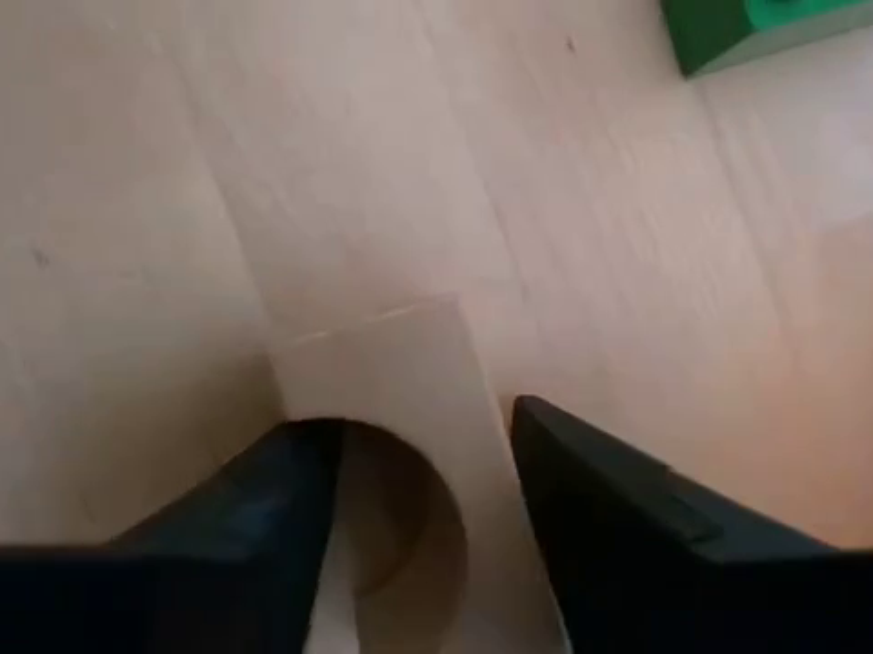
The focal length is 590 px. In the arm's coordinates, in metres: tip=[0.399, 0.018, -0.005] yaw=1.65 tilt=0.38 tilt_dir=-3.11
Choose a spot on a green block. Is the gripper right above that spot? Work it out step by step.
Green block: at (724, 29)
Spot straight below the gripper: (432, 425)
Offset right in the picture ≈ 0.051 m
Offset up in the picture ≈ 0.071 m
Picture right, in the arm's axes = (cos(yaw), sin(yaw)) = (cos(1.65), sin(1.65)) = (-0.079, 0.997)
Picture up, in the arm's axes = (-sin(yaw), cos(yaw)) = (-0.997, -0.079)
Move = offset right × picture right + offset up × picture up = 0.051 × (-0.079, 0.997) + 0.071 × (-0.997, -0.079) = (-0.075, 0.045) m
Goal = tip + move = (0.399, 0.018) + (-0.075, 0.045) = (0.324, 0.063) m
Distance to move = √((-0.075)² + 0.045²) = 0.087 m
Lined up (within 0.02 m)? 0.087 ≥ 0.02, so no
